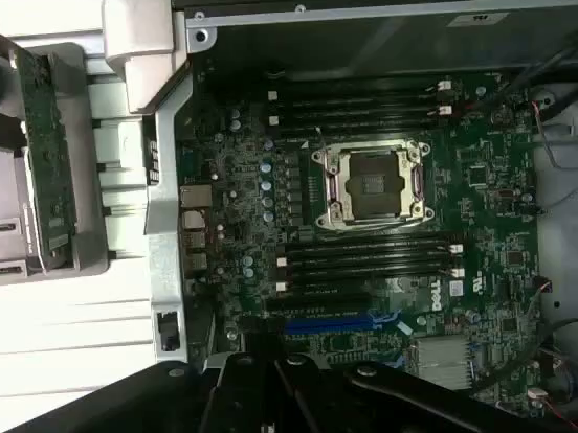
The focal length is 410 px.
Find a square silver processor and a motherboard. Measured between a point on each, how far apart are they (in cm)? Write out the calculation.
Square silver processor: pixel (374, 184), depth ≈ 35.2 cm
Motherboard: pixel (358, 211), depth ≈ 35.2 cm
Difference in the image plane ≈ 2.7 cm
Depth difference = 35.2 - 35.2 = 0.0 cm
Straight-line distance = √(difference in the image plane² + depth difference²) = √(2.7² + 0.0²) = 2.7 cm
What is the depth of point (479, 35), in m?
0.273
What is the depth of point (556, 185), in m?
0.365
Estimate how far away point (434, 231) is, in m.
0.354
